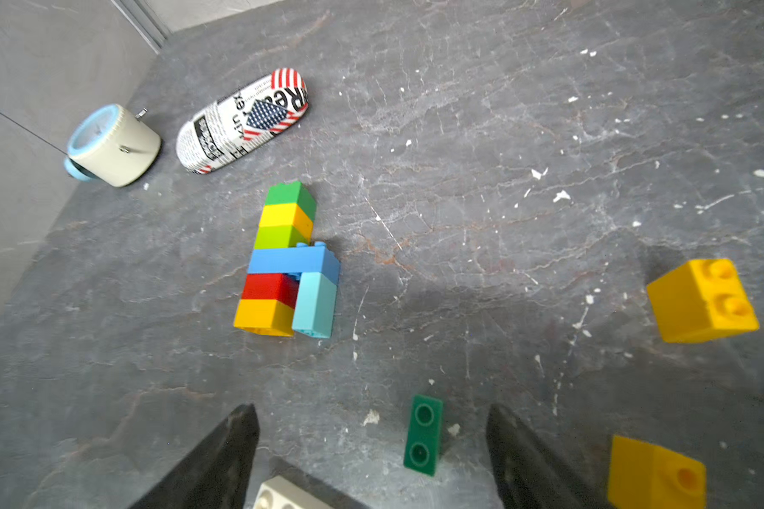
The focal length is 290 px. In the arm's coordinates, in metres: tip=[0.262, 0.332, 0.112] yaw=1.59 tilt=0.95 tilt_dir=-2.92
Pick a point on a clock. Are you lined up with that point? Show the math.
Clock: at (113, 145)
Going straight down, the gripper lands at: (410, 413)
Gap right in the picture ≈ -0.324 m
Gap up in the picture ≈ 0.249 m
Picture right, in the arm's axes = (cos(yaw), sin(yaw)) = (cos(1.59), sin(1.59)) = (-0.019, 1.000)
Picture up, in the arm's axes = (-sin(yaw), cos(yaw)) = (-1.000, -0.019)
Move = gap right × picture right + gap up × picture up = -0.324 × (-0.019, 1.000) + 0.249 × (-1.000, -0.019) = (-0.243, -0.329) m
Goal = tip + move = (0.262, 0.332) + (-0.243, -0.329) = (0.019, 0.003) m
Length of the move = √((-0.243)² + (-0.329)²) = 0.409 m
Lined up (within 0.02 m)? 0.409 ≥ 0.02, so no
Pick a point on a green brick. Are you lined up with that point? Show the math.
Green brick: at (422, 433)
Going straight down, the gripper lands at: (410, 413)
Gap right in the picture ≈ 0.006 m
Gap up in the picture ≈ -0.008 m
Picture right, in the arm's axes = (cos(yaw), sin(yaw)) = (cos(1.59), sin(1.59)) = (-0.019, 1.000)
Picture up, in the arm's axes = (-sin(yaw), cos(yaw)) = (-1.000, -0.019)
Move = gap right × picture right + gap up × picture up = 0.006 × (-0.019, 1.000) + (-0.008) × (-1.000, -0.019) = (0.008, 0.006) m
Goal = tip + move = (0.262, 0.332) + (0.008, 0.006) = (0.270, 0.338) m
Length of the move = √(0.008² + 0.006²) = 0.010 m
Lined up (within 0.02 m)? 0.010 < 0.02, so yes
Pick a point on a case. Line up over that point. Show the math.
Case: at (243, 121)
Going straight down, the gripper lands at: (410, 413)
Gap right in the picture ≈ -0.160 m
Gap up in the picture ≈ 0.248 m
Picture right, in the arm's axes = (cos(yaw), sin(yaw)) = (cos(1.59), sin(1.59)) = (-0.019, 1.000)
Picture up, in the arm's axes = (-sin(yaw), cos(yaw)) = (-1.000, -0.019)
Move = gap right × picture right + gap up × picture up = -0.160 × (-0.019, 1.000) + 0.248 × (-1.000, -0.019) = (-0.245, -0.165) m
Goal = tip + move = (0.262, 0.332) + (-0.245, -0.165) = (0.017, 0.167) m
Length of the move = √((-0.245)² + (-0.165)²) = 0.295 m
Lined up before the move (within 0.02 m)? 0.295 ≥ 0.02, so no
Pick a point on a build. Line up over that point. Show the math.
Build: at (288, 264)
Going straight down, the gripper lands at: (410, 413)
Gap right in the picture ≈ -0.086 m
Gap up in the picture ≈ 0.091 m
Picture right, in the arm's axes = (cos(yaw), sin(yaw)) = (cos(1.59), sin(1.59)) = (-0.019, 1.000)
Picture up, in the arm's axes = (-sin(yaw), cos(yaw)) = (-1.000, -0.019)
Move = gap right × picture right + gap up × picture up = -0.086 × (-0.019, 1.000) + 0.091 × (-1.000, -0.019) = (-0.089, -0.088) m
Goal = tip + move = (0.262, 0.332) + (-0.089, -0.088) = (0.173, 0.244) m
Length of the move = √((-0.089)² + (-0.088)²) = 0.125 m
Lined up before the move (within 0.02 m)? 0.125 ≥ 0.02, so no
